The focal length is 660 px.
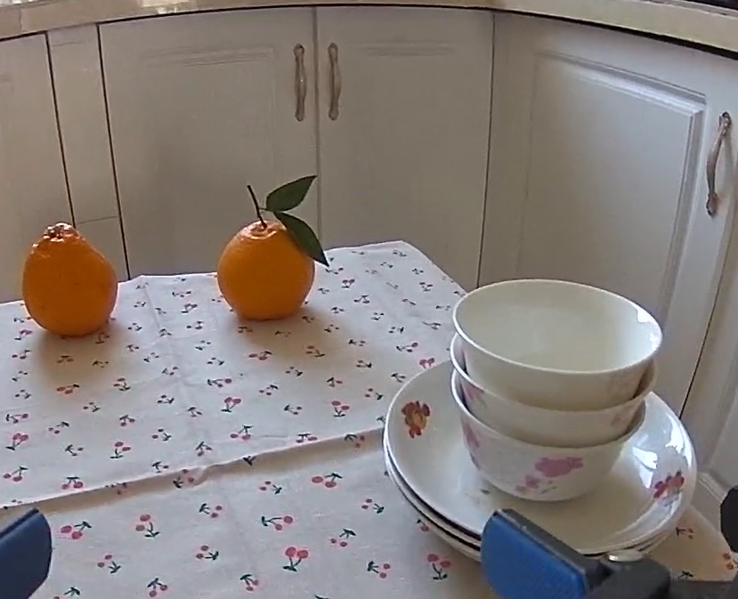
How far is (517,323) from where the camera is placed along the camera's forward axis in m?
0.374

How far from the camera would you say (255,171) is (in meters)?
1.221

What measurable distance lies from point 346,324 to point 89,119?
754 mm

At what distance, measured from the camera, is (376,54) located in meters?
1.203

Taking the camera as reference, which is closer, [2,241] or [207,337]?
[207,337]

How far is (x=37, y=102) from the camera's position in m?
1.007

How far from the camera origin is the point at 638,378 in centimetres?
30.5

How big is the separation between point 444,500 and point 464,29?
1.118 m

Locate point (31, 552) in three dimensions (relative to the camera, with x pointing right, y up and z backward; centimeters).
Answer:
(-6.9, -5.2, -11.7)

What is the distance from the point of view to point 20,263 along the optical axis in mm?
1109

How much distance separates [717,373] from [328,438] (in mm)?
726

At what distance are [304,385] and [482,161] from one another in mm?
1025

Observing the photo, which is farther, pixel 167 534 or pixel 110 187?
pixel 110 187

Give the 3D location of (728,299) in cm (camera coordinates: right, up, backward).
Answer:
(52.1, 1.1, -85.8)

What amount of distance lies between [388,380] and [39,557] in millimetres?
381

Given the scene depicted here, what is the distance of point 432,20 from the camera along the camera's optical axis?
121.2 cm

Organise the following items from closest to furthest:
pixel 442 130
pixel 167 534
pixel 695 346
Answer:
1. pixel 167 534
2. pixel 695 346
3. pixel 442 130

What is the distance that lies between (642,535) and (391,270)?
0.405 m

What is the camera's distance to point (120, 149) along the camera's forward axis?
43.46 inches

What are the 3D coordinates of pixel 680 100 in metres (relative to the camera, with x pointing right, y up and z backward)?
(0.458, 0.292, -0.860)

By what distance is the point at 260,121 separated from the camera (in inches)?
46.63

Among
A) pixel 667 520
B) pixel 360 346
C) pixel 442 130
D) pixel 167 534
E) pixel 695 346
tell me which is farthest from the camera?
pixel 442 130
